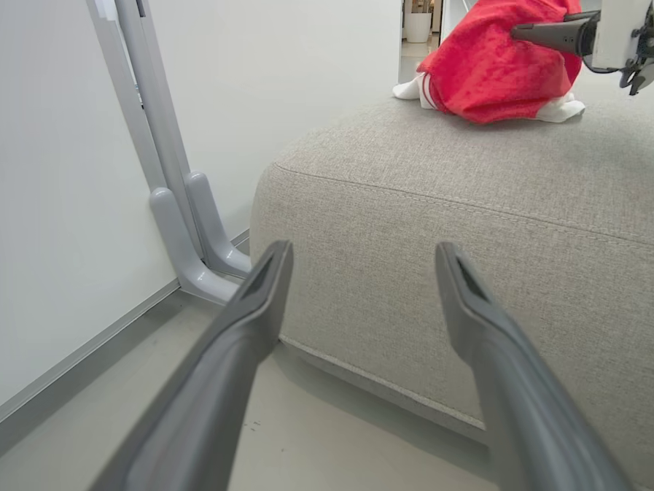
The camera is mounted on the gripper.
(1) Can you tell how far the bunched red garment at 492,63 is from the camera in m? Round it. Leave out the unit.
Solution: 0.30
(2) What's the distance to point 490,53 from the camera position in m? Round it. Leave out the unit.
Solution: 0.30
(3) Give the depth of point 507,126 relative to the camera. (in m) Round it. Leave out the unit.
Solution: 0.33
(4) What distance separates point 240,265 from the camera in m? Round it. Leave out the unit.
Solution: 0.62
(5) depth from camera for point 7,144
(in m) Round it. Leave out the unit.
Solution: 0.38
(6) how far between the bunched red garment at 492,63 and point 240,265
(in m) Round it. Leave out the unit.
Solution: 0.48
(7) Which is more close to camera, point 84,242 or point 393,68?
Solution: point 84,242
